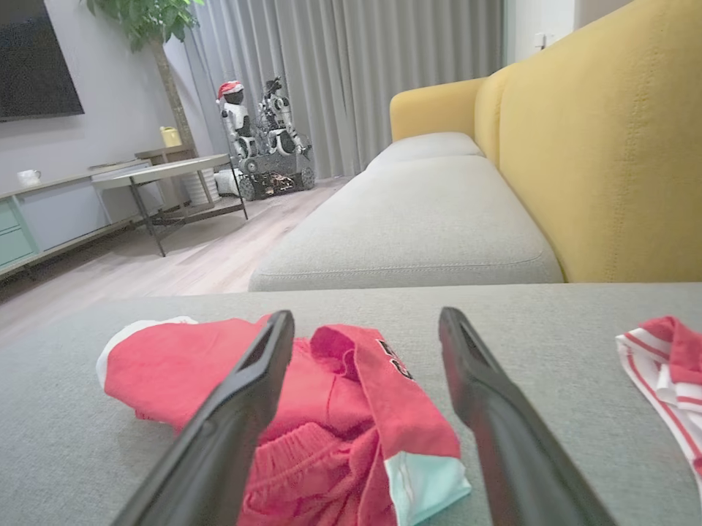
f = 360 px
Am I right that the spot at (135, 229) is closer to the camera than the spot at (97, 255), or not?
No

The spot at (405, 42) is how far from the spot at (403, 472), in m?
Around 3.78 meters

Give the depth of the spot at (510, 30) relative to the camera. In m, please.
Around 2.78 meters

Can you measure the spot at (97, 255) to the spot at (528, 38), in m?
Around 3.02 meters

